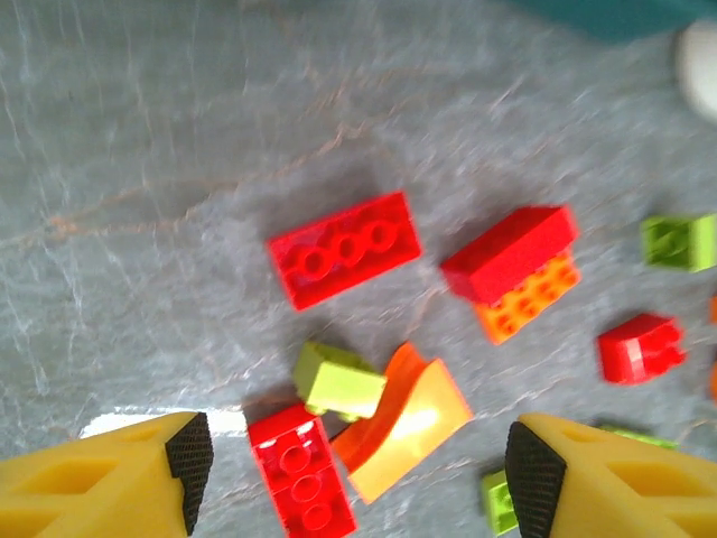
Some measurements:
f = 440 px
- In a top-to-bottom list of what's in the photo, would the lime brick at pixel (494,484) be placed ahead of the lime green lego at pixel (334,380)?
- No.
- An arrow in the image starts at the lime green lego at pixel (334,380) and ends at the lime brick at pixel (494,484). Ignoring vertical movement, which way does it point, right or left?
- Right.
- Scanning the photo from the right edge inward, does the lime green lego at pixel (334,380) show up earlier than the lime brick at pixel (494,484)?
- No.
